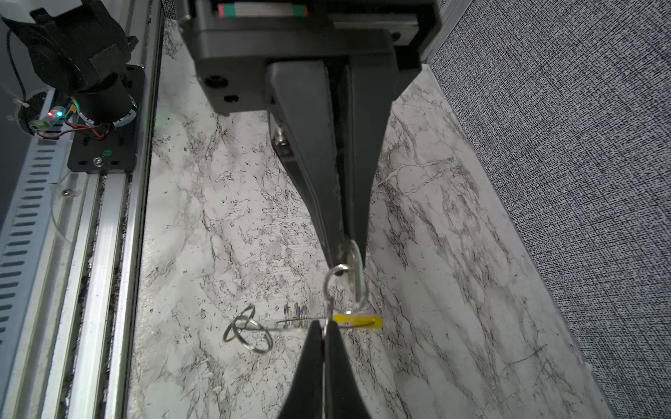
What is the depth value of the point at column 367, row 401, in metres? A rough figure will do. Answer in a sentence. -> The point at column 367, row 401 appears at a camera distance of 0.31 m.
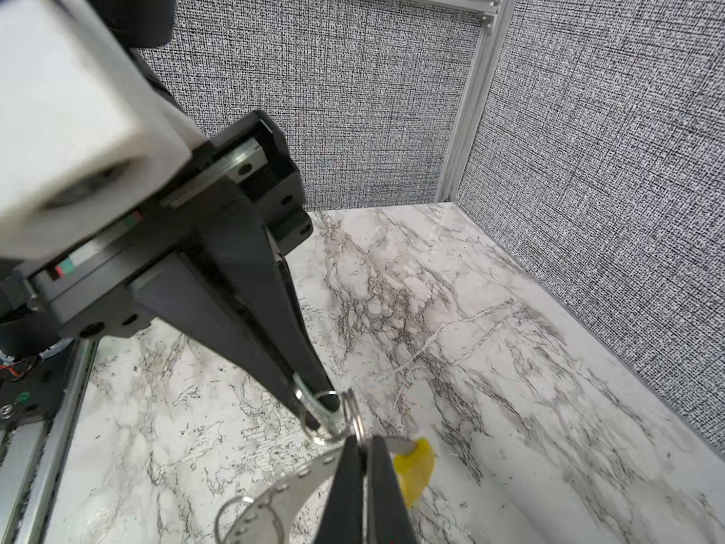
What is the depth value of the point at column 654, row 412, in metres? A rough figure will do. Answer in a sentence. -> The point at column 654, row 412 appears at a camera distance of 0.44 m.
